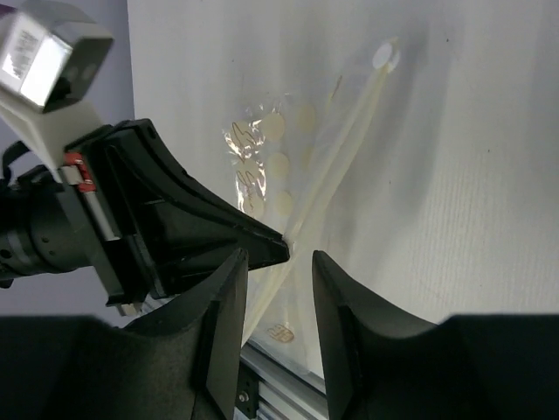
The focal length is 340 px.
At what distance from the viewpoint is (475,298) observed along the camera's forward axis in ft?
0.783

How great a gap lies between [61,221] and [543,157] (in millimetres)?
278

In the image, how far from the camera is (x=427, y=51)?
0.240 meters

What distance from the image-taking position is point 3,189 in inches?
7.71

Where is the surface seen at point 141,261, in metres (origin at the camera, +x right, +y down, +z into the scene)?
(-0.082, 0.027, 0.196)

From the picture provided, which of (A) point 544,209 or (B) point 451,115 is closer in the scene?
(A) point 544,209

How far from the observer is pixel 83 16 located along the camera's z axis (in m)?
0.168

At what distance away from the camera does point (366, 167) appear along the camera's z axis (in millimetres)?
289

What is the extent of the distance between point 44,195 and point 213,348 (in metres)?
0.166

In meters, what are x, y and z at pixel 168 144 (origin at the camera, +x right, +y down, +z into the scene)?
(-0.184, -0.110, 0.548)

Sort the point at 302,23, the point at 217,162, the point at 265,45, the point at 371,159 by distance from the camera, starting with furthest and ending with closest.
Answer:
the point at 217,162 > the point at 265,45 > the point at 302,23 > the point at 371,159

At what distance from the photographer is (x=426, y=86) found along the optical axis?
244 millimetres

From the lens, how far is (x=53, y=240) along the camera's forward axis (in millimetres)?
188

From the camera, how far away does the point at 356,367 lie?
0.064m

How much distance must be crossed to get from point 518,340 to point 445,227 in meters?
0.235

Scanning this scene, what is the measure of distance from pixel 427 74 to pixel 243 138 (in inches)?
8.72

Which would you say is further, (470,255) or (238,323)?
(470,255)

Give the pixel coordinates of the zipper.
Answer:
[341, 148]
